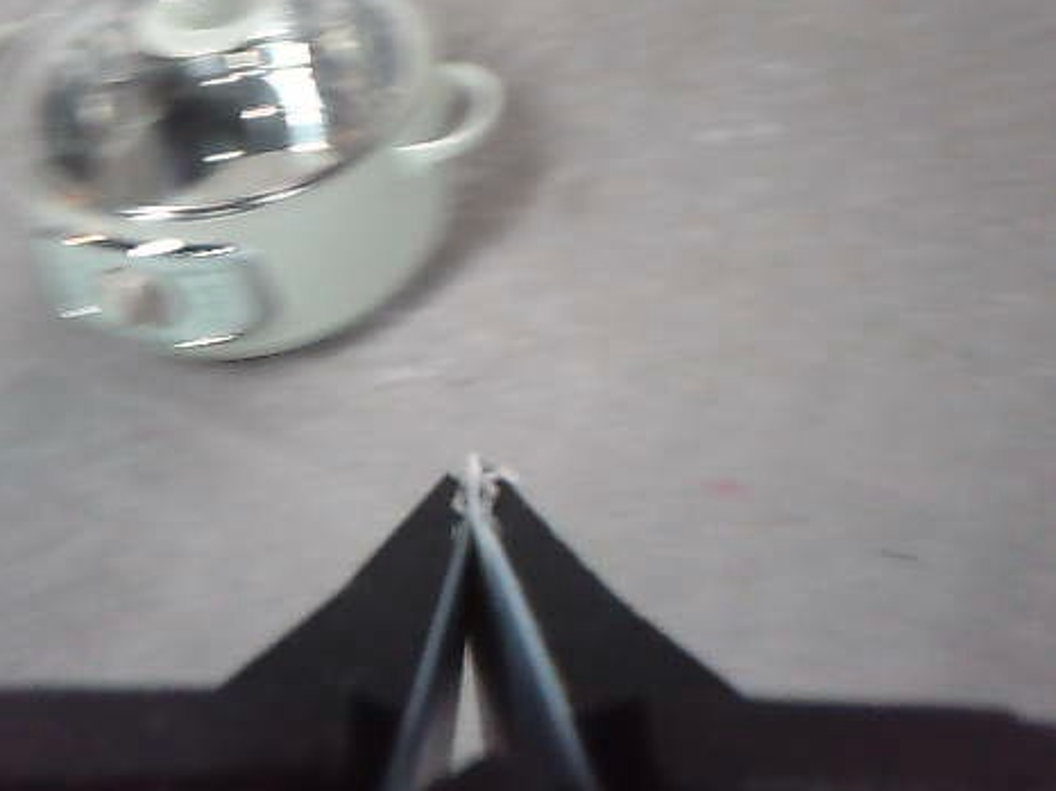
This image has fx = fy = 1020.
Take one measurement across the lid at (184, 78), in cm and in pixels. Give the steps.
True size ≈ 22.7 cm
Endpoints: (6, 123), (421, 19)
Size in pixels = √((421 - 6)² + (123 - 19)²) = 428 px
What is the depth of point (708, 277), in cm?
61.2
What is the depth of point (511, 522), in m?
0.118
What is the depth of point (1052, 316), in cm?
58.2
